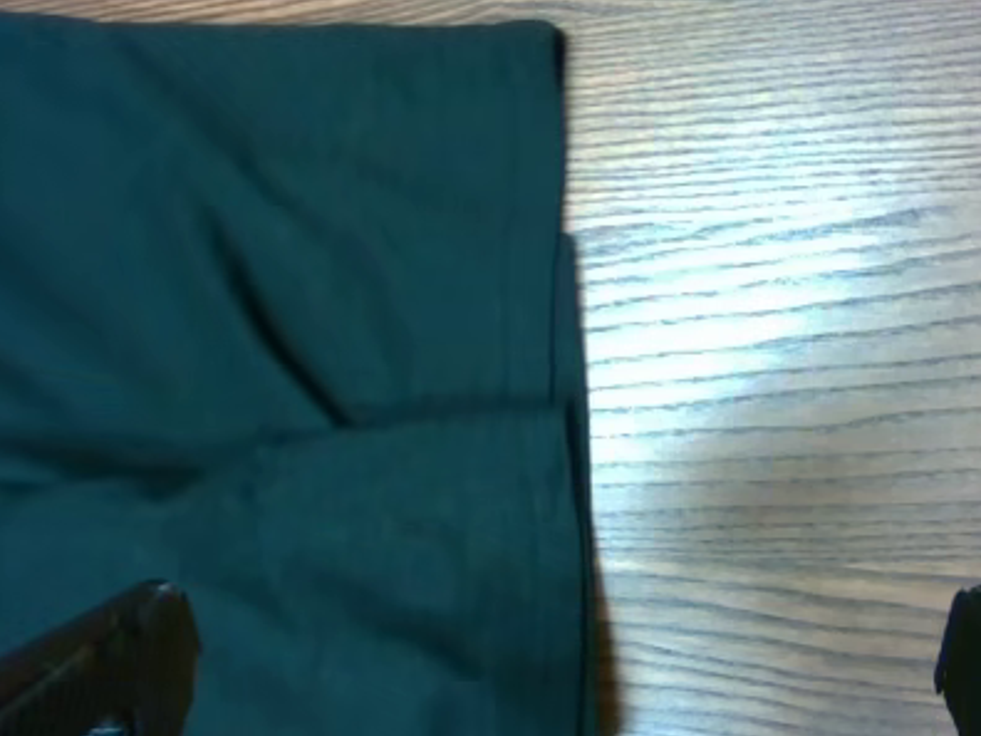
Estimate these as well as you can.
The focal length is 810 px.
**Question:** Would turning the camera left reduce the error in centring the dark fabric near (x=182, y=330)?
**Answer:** yes

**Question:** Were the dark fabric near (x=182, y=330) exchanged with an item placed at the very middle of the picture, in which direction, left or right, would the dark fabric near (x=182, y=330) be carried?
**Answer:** right

